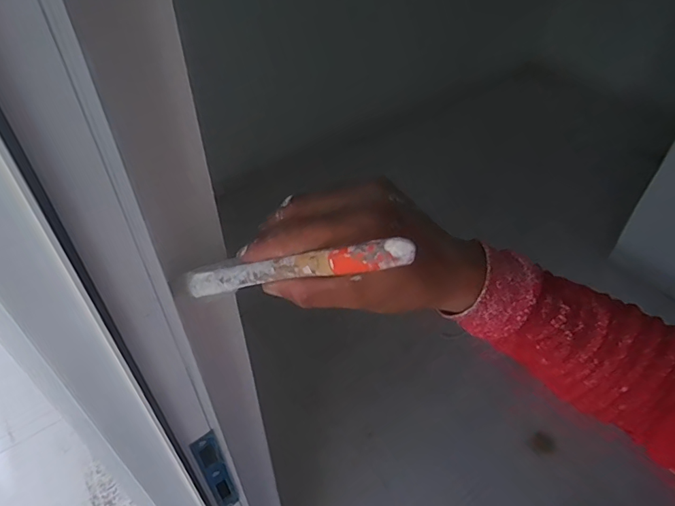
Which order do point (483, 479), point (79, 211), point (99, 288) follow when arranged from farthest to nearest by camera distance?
point (483, 479), point (99, 288), point (79, 211)

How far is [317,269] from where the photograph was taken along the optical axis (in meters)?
0.252

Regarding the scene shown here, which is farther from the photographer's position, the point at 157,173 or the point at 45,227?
the point at 157,173

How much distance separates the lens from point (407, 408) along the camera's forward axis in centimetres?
134.3

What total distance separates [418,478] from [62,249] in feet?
4.282

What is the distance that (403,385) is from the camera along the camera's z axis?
1.347 meters

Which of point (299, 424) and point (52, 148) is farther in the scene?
point (299, 424)

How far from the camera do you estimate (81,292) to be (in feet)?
0.767

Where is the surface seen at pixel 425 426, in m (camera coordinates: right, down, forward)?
(0.251, 0.494, 1.327)

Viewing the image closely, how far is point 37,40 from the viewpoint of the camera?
0.175 meters

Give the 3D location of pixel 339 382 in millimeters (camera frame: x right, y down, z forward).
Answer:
(4, 381, 1366)

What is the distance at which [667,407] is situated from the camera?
12.20 inches

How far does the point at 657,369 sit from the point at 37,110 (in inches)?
15.24

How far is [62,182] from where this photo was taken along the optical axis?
209mm

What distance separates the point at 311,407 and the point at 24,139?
126.1 cm

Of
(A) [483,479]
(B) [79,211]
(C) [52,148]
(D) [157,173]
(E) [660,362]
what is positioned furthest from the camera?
(A) [483,479]

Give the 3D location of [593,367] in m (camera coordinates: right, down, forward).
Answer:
(0.176, 0.079, 0.321)

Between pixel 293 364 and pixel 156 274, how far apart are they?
1136 millimetres

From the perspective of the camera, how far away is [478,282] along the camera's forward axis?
0.292m

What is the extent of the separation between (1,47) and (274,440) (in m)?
1.263

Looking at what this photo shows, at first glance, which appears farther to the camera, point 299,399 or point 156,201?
point 299,399

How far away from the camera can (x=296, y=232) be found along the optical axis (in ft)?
0.865

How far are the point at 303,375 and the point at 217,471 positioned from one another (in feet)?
3.047
